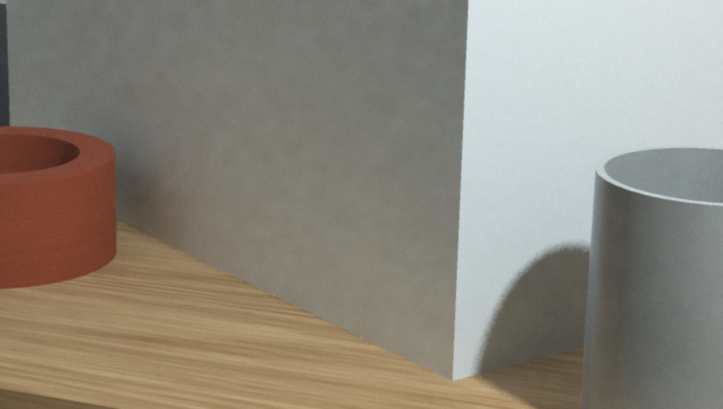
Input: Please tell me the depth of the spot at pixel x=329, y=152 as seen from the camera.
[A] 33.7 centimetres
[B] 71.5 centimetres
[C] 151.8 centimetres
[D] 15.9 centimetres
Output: B
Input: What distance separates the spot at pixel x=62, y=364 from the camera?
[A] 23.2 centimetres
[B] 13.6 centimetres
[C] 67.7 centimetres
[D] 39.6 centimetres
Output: C
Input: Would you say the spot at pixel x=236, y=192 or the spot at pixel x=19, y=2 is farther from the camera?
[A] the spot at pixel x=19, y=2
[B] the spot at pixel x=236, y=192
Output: A
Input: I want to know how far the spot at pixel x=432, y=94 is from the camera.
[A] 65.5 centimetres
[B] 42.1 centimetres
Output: A
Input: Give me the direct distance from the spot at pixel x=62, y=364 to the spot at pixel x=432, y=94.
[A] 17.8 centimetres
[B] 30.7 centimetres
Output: A
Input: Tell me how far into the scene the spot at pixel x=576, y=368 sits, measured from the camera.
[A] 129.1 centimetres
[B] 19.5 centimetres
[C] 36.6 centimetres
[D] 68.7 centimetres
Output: D
